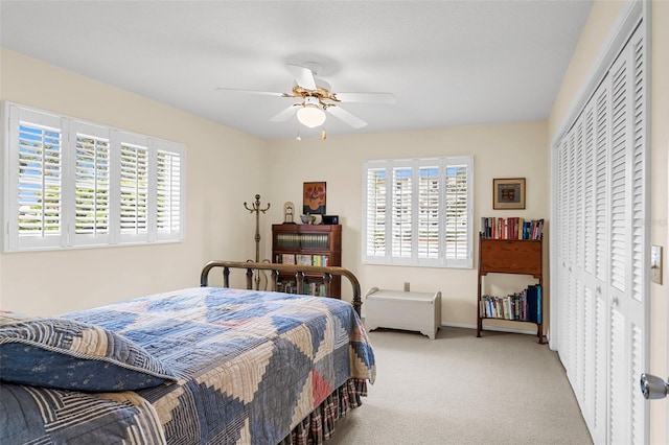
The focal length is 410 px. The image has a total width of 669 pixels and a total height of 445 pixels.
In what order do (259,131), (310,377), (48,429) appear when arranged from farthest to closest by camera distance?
(259,131), (310,377), (48,429)

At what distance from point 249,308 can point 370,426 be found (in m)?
1.08

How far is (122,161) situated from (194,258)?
137 centimetres

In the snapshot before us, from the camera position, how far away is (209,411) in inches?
57.8

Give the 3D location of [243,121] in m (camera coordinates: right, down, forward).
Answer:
(-1.10, -1.21, 4.92)

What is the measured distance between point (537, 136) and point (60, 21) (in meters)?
4.63

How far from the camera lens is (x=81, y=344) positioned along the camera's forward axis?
1.16m

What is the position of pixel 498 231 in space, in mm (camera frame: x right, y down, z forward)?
(1862, 101, 4676)

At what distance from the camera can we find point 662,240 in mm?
1245

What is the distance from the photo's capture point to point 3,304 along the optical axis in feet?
9.59

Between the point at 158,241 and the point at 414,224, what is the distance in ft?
9.90

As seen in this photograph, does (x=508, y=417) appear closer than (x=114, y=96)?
Yes

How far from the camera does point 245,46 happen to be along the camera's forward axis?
2.80 metres

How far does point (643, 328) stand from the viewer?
4.58ft

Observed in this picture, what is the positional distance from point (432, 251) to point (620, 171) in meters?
3.42

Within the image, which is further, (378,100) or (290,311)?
(378,100)

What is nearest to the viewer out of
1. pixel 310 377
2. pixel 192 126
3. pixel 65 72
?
pixel 310 377

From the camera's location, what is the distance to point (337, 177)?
223 inches

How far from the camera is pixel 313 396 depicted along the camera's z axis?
216 cm

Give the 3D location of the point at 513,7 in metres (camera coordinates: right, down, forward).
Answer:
(1.00, -1.19, 2.29)

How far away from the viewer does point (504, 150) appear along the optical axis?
4902mm

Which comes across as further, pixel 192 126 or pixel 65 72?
pixel 192 126

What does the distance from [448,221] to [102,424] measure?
14.8 feet
